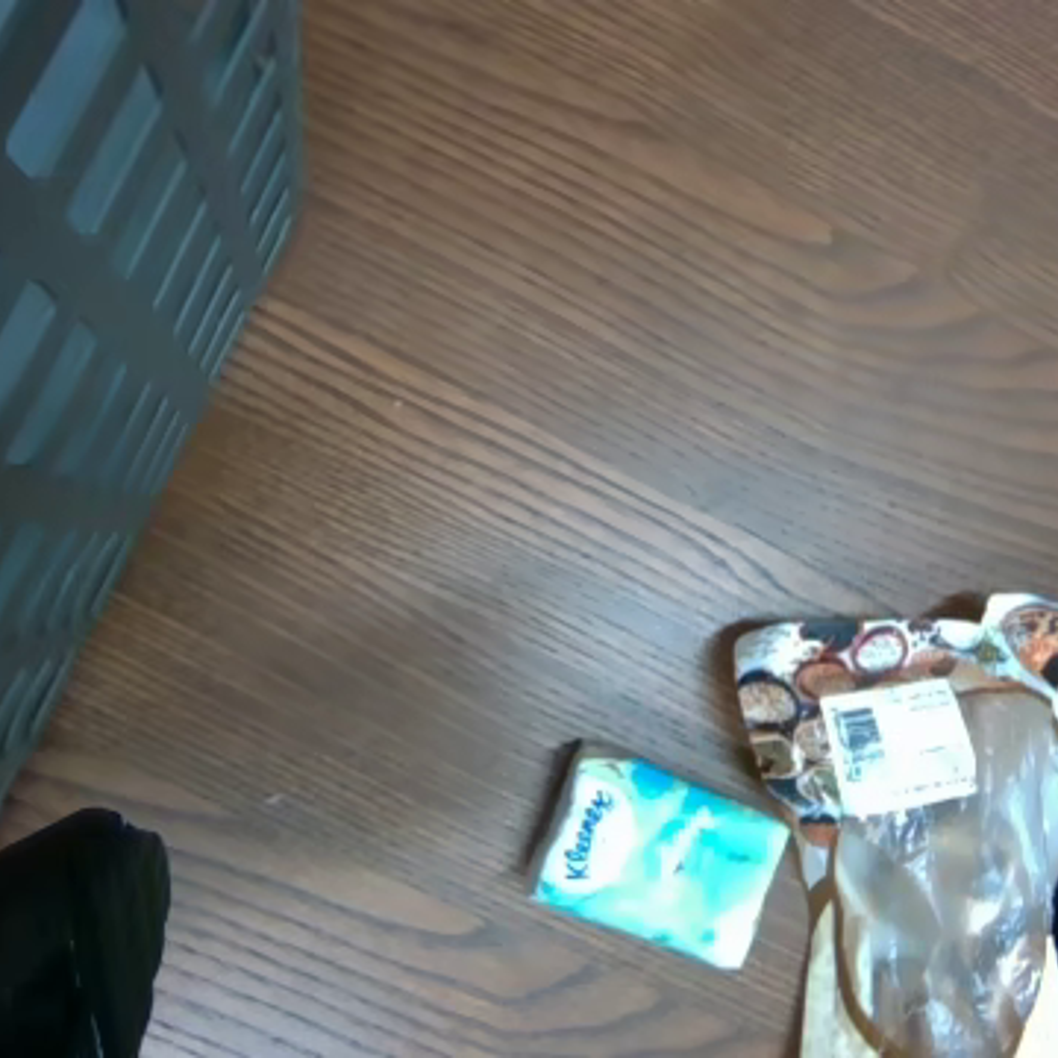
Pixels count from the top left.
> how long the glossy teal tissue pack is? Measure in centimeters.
Somewhere around 7.4 cm.
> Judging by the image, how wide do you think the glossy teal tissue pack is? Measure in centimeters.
Somewhere near 5.1 cm.
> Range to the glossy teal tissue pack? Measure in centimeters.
The depth is 31.0 cm.
